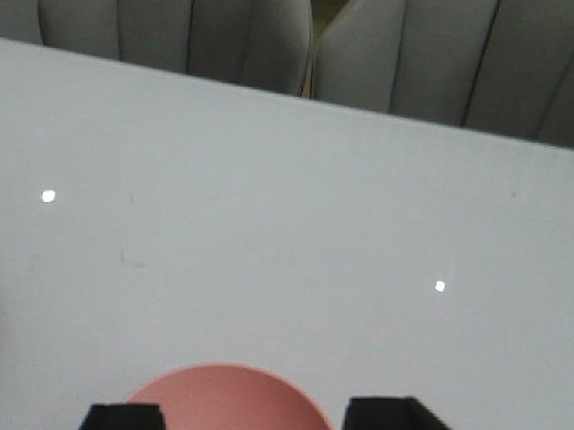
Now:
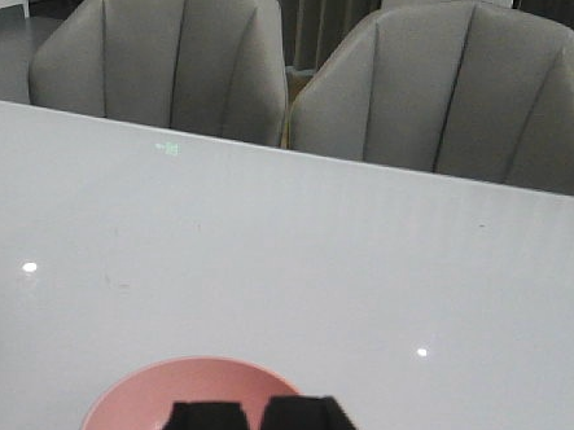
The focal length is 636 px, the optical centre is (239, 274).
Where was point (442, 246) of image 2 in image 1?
[471, 218]
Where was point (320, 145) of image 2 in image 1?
[345, 89]
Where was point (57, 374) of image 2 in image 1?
[72, 367]
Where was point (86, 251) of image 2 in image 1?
[100, 223]
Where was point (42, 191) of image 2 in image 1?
[53, 151]
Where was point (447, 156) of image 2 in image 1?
[480, 101]
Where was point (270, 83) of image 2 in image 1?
[293, 18]
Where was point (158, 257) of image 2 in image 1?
[174, 230]
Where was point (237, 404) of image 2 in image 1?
on the gripper
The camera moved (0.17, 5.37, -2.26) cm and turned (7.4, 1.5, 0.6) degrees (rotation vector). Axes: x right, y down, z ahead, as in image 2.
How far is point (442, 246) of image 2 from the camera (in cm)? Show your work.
Match in image 1: (471, 218)
Lens distortion: small
Corrected for the turn = (471, 218) rotated by (-7.4, -1.5, -0.6) degrees = (451, 298)
Disparity in y = 298 - 246 = 52 px
Pixels from centre = 298 - 274 = 24 px
Depth = (focal length · move down - pixels from centre · move ahead) / disparity = (636 · 5.37 - 24 · (-2.26)) / 52 = (3415.32 - (-54.24)) / 52 = 3469.56 / 52 = 66.7 cm
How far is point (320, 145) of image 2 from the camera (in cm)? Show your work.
Match in image 1: (345, 89)
Lens distortion: small
Corrected for the turn = (345, 89) rotated by (-7.4, -1.5, -0.6) degrees = (324, 175)
Disparity in y = 175 - 145 = 30 px
Pixels from centre = 175 - 274 = -99 px
Depth = (focal length · move down - pixels from centre · move ahead) / disparity = (636 · 5.37 - (-99) · (-2.26)) / 30 = (3415.32 - 223.74) / 30 = 3191.58 / 30 = 106.4 cm
